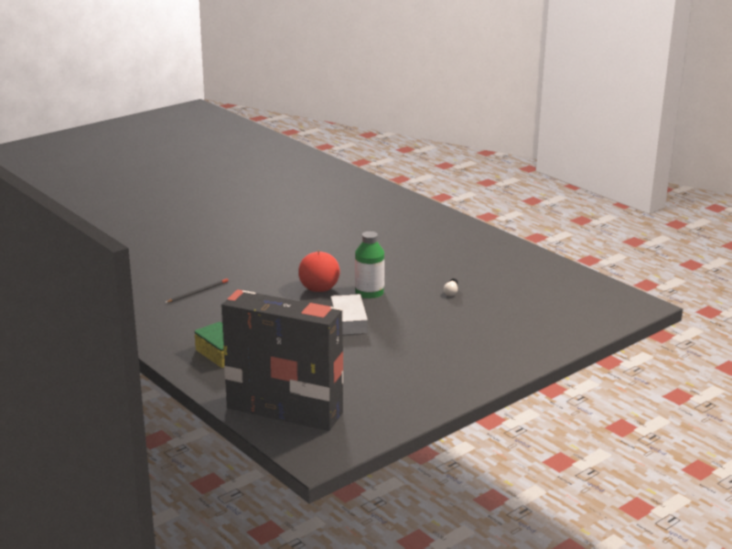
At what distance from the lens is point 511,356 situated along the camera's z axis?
6.946ft

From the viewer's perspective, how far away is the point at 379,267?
7.530 feet

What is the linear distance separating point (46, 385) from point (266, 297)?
15.17 inches

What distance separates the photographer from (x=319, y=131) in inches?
197.95

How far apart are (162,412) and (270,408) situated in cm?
119.0

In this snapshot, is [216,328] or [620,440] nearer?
[216,328]

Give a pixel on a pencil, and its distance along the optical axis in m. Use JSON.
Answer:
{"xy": [198, 290], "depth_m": 2.332}

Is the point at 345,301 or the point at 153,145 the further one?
the point at 153,145

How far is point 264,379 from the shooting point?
190.0 cm

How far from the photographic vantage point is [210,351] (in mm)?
2084

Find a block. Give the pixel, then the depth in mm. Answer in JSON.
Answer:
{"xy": [351, 313], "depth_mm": 2201}

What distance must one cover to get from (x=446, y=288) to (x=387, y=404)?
41.4cm

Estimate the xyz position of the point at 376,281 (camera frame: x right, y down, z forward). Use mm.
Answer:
(21, 13, 2305)

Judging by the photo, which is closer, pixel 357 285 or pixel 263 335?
pixel 263 335

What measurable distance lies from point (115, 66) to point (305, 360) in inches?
65.80

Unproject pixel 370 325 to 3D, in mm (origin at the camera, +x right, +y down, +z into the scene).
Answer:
(8, 96, 2219)

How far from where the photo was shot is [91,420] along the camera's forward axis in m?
1.580

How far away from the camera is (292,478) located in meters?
1.788

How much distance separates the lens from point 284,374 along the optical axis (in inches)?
74.11
